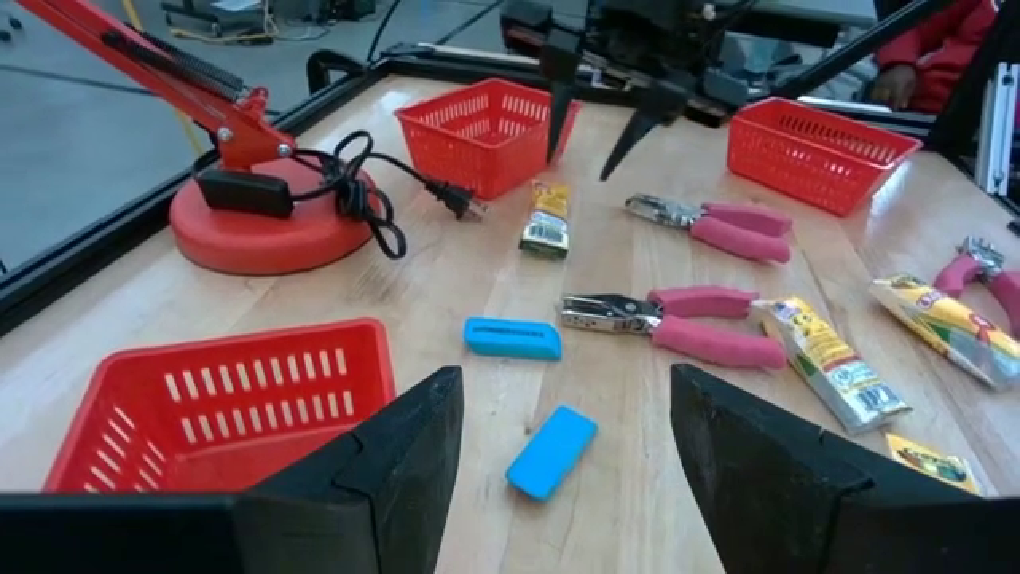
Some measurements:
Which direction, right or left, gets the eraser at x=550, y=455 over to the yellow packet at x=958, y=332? right
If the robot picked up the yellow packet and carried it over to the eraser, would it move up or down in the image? down
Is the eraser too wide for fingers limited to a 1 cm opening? Yep.
